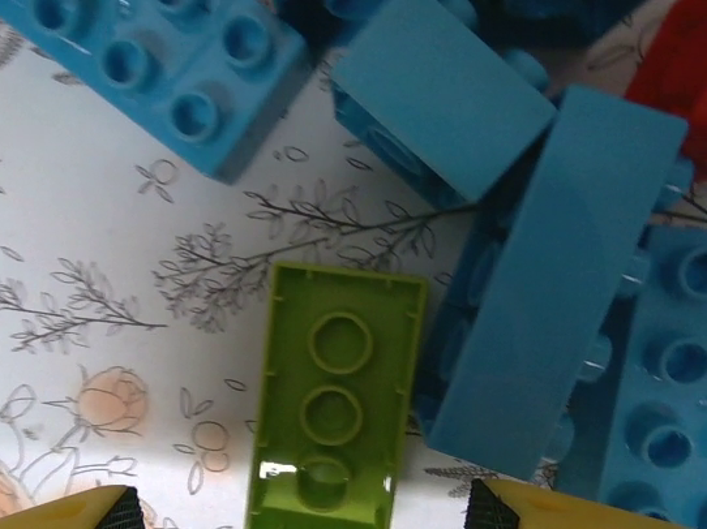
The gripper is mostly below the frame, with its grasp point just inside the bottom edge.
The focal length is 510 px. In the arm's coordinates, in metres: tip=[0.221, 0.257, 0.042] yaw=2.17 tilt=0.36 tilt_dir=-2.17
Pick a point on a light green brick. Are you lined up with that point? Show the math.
Light green brick: at (334, 411)
Spot straight below the gripper: (316, 461)
Error right in the image: about 0.003 m
Error up in the image: about 0.012 m
Image right, in the arm's axes = (cos(yaw), sin(yaw)) = (cos(2.17), sin(2.17)) = (-0.564, 0.826)
Image up, in the arm's axes = (-sin(yaw), cos(yaw)) = (-0.826, -0.564)
Move = error right * image right + error up * image up = 0.003 * (-0.564, 0.826) + 0.012 * (-0.826, -0.564) = (-0.012, -0.004) m
Target = tip + move = (0.221, 0.257) + (-0.012, -0.004) = (0.209, 0.253) m
Length of the move = sqrt((-0.012)^2 + (-0.004)^2) = 0.013 m
Lined up (within 0.02 m)? 0.013 < 0.02, so yes
